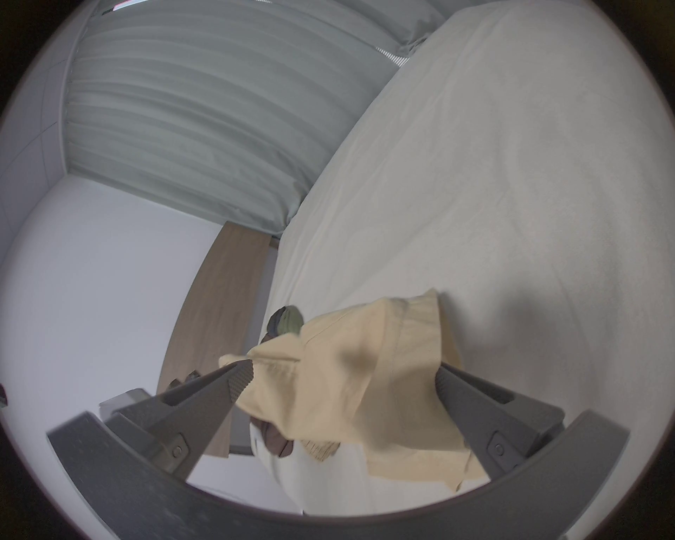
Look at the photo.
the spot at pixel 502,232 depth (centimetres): 13.9
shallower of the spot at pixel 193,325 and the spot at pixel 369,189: spot at pixel 369,189
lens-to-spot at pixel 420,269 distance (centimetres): 22.2
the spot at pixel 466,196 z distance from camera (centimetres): 18.5
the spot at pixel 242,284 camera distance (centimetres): 109.6
